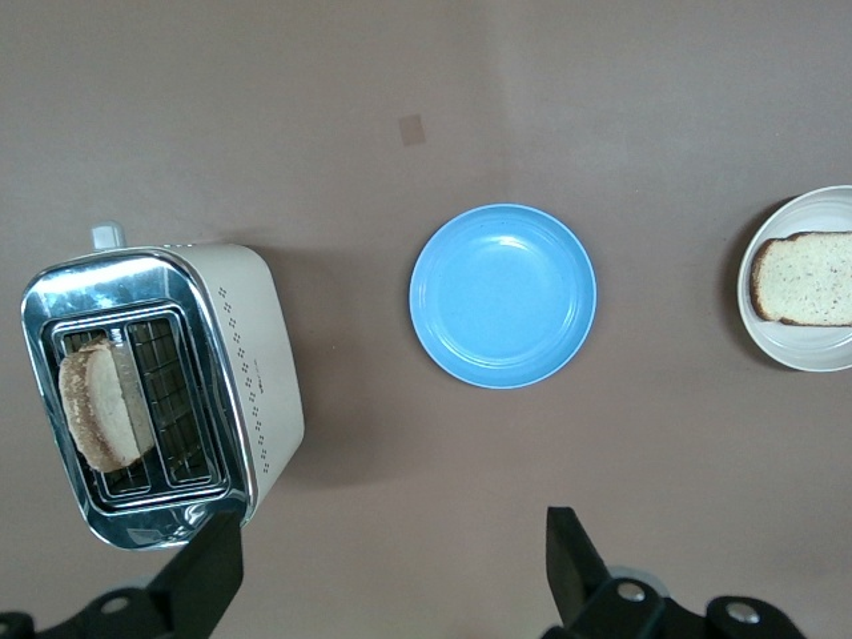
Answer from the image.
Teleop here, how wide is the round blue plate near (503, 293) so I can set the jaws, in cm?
20.0 cm
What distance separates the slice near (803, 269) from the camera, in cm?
54.9 cm
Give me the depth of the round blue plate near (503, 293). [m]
0.565 m
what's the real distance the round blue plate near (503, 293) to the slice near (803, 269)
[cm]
32.2 cm
